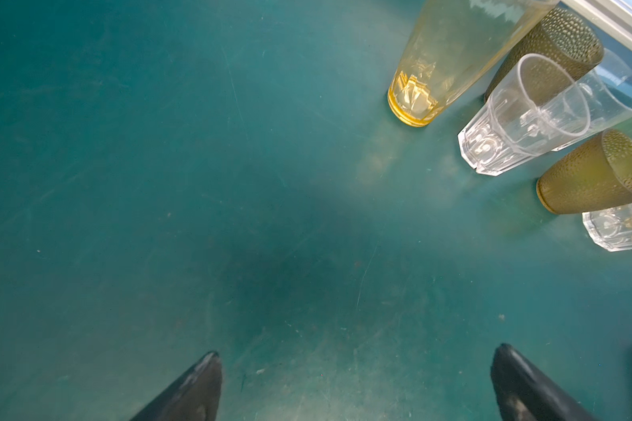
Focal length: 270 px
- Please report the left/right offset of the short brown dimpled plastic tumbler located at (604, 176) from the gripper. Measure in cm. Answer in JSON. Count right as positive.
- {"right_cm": 23.5}
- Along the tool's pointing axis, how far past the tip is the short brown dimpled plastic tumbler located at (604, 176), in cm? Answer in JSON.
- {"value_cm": 17.1}
